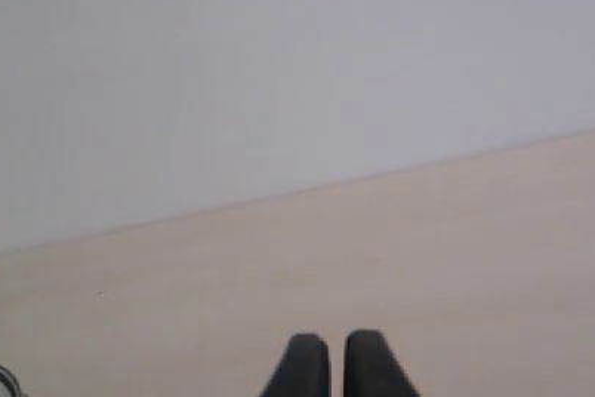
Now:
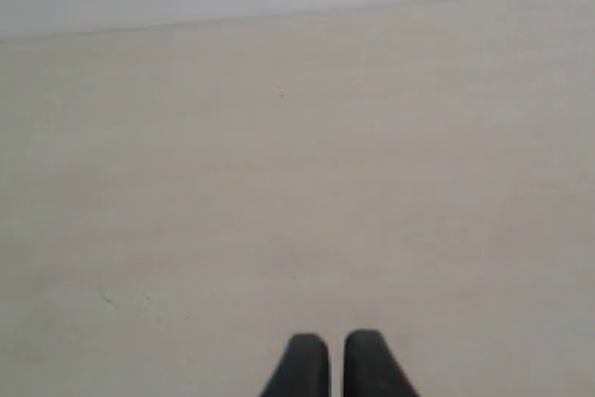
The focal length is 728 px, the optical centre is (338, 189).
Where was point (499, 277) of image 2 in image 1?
out of view
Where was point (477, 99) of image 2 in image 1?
[556, 248]
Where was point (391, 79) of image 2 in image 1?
[468, 235]
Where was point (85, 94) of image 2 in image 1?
[183, 280]
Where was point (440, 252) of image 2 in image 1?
out of view
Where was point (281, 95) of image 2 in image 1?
[365, 262]
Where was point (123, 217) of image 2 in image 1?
out of view
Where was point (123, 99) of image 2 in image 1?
[218, 282]
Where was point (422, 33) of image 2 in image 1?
[493, 185]
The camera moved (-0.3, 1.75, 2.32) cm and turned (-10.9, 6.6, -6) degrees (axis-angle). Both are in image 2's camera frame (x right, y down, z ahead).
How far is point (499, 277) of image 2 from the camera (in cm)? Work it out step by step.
In image 1: out of view, so can't triangulate
Depth ≈ 37.0 cm
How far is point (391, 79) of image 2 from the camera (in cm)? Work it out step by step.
In image 1: (468, 235)
Lens distortion: small
Corrected for the turn = (468, 235) rotated by (10.9, -6.6, 6) degrees = (385, 105)
Disparity in y = 105 - 79 = 26 px
Pixels from centre = 105 - 189 = -84 px
Depth = (focal length · move down - pixels from centre · move ahead) / disparity = (728 · 1.75 - (-84) · 2.32) / 26 = (1274 - (-194.88)) / 26 = 1468.88 / 26 = 56.5 cm
